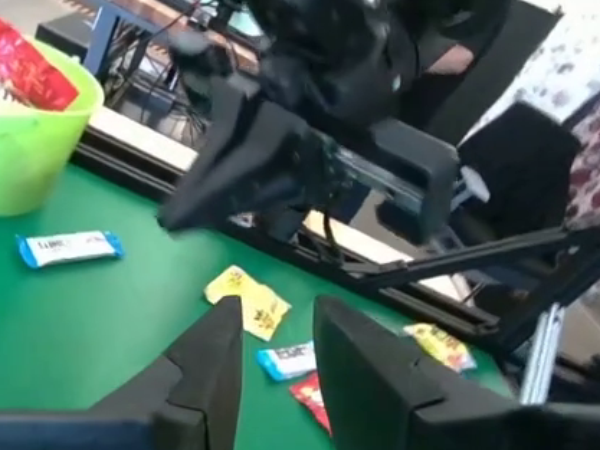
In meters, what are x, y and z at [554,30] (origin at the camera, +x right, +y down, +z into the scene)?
(1.760, -1.356, 3.518)

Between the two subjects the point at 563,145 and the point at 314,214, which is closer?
the point at 314,214

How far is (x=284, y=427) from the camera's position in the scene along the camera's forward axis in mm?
371

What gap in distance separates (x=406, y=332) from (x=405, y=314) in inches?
1.74

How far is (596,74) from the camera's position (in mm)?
2936

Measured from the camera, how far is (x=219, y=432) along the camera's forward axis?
0.066 metres

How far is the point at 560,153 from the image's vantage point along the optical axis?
2264 millimetres

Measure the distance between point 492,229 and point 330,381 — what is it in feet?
7.691

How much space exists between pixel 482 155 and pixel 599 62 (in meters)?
1.293

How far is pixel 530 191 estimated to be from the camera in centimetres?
227.0

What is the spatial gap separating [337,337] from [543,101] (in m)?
3.592

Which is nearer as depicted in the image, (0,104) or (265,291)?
(0,104)

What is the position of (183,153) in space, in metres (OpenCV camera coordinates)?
(-0.168, -0.103, 0.657)

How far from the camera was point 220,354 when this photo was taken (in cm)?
7.3

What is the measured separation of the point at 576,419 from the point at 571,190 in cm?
293.4

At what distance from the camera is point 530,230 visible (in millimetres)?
2271

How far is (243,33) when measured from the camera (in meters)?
1.525

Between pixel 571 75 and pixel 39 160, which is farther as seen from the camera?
pixel 571 75

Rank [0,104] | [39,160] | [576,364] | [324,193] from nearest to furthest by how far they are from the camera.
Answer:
1. [324,193]
2. [0,104]
3. [39,160]
4. [576,364]

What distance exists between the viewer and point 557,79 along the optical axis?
321.0 centimetres

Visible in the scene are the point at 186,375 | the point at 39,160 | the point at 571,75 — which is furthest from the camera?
the point at 571,75

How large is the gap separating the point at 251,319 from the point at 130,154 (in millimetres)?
263

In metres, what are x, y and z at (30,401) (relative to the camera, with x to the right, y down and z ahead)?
(-0.170, 0.112, 0.271)
